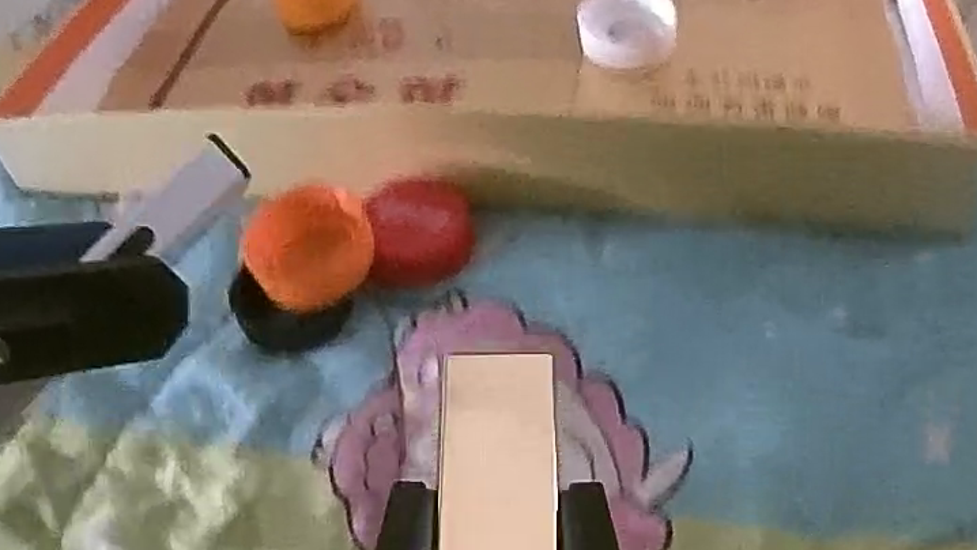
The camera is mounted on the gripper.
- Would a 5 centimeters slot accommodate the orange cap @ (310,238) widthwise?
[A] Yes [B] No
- A
